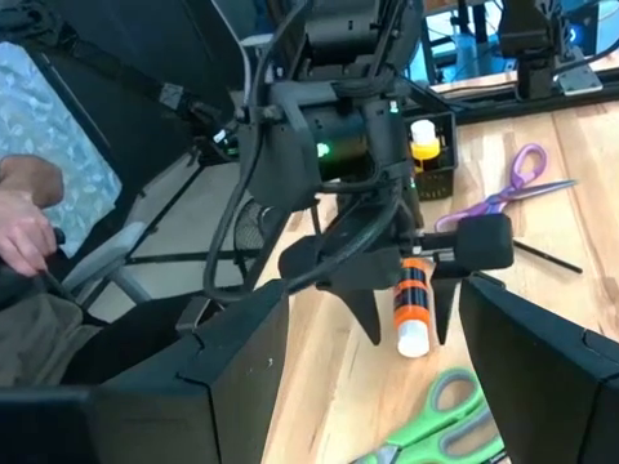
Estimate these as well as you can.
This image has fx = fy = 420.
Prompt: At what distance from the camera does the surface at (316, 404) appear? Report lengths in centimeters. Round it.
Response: Roughly 37 cm from the viewpoint.

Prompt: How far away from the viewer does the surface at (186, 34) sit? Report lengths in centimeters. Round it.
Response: It's roughly 321 cm from the lens.

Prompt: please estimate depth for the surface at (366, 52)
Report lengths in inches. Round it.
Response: Depth: 11 in.

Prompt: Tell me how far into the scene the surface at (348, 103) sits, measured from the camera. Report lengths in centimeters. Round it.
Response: Maybe 26 cm.

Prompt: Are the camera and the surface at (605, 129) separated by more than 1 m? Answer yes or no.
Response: no

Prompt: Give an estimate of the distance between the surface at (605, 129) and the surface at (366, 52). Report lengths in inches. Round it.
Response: I get 17 in.

